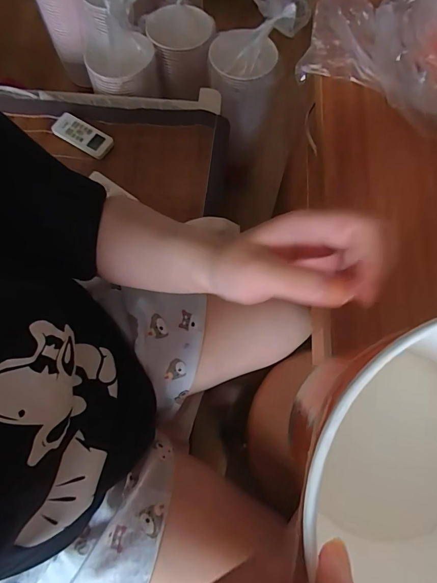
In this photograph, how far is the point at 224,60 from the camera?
80.2 centimetres

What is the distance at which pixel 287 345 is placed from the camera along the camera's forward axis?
577 mm

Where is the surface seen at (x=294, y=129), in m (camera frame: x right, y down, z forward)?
(0.187, -0.398, 0.884)

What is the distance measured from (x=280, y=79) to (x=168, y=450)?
30.17 inches

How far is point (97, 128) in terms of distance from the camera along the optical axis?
755 mm

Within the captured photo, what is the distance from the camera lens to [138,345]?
490 millimetres

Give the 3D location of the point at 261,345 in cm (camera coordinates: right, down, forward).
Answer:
(6.8, 8.6, 57.6)

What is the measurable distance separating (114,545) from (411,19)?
653 millimetres

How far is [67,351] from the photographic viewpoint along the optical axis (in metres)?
0.355

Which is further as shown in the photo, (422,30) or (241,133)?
(241,133)

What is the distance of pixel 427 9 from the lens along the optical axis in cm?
34.7

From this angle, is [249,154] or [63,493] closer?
[63,493]

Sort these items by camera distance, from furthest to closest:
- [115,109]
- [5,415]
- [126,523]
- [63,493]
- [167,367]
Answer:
[115,109] > [167,367] > [126,523] > [63,493] > [5,415]

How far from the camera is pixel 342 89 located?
39.7cm

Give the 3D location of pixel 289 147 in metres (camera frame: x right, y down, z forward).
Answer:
(0.182, -0.371, 0.922)

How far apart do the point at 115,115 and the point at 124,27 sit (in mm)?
245

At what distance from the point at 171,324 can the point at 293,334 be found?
19.6 cm

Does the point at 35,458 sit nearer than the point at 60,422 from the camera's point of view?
Yes

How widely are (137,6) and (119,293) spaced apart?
83.9 centimetres

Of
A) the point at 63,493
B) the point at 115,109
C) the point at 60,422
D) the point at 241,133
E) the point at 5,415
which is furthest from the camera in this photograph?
the point at 241,133

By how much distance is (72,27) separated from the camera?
3.112ft

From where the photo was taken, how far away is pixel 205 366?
571 mm

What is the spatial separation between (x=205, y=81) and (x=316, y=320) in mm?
626
